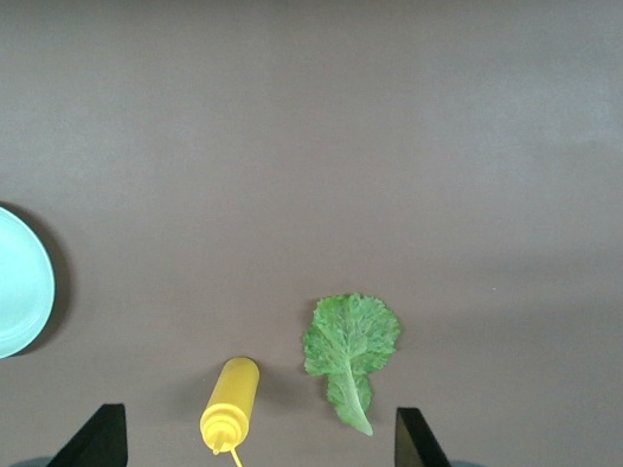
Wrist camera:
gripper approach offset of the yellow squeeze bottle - 0.255 m
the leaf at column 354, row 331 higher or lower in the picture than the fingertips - higher
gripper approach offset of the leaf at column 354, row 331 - 0.381 m
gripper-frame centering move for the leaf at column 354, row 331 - right: 0.086 m; down: 0.081 m
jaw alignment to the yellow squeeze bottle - left: 0.053 m; down: 0.131 m
